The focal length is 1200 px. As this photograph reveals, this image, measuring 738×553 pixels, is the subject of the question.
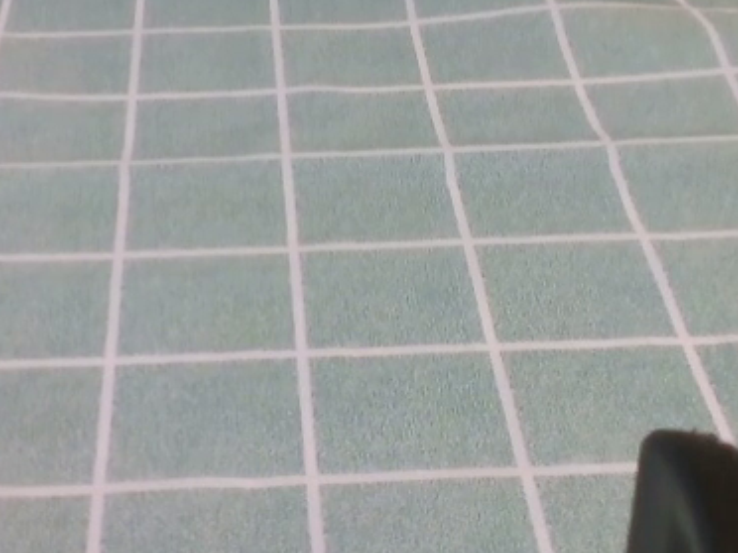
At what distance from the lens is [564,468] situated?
270 millimetres

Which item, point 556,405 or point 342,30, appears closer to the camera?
point 556,405

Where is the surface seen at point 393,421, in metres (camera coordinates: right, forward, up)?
(0.006, 0.278, -0.033)

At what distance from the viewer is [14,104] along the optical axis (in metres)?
0.367

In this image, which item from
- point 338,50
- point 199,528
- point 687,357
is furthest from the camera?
point 338,50

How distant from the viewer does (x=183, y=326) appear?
298 mm

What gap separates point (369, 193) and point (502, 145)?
45mm

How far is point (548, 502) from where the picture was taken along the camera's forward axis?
10.34 inches

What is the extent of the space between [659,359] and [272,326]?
9.3 cm

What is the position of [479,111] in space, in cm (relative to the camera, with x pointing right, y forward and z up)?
(3.3, 37.0, 5.0)

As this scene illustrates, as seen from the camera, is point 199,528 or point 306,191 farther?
point 306,191

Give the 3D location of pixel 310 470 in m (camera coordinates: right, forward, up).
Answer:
(-0.013, 0.266, -0.043)

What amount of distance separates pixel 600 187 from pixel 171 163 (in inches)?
4.80

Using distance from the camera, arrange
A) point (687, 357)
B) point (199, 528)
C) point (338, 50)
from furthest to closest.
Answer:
point (338, 50), point (687, 357), point (199, 528)

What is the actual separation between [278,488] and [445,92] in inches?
6.36

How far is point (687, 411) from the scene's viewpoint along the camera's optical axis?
0.285 meters

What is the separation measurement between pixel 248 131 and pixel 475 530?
153 millimetres

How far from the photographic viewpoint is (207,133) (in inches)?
14.13

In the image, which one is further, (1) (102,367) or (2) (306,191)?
(2) (306,191)

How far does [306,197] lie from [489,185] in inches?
2.03

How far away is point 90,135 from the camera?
356mm

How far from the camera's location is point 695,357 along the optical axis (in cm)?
29.7

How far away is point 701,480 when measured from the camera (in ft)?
0.315
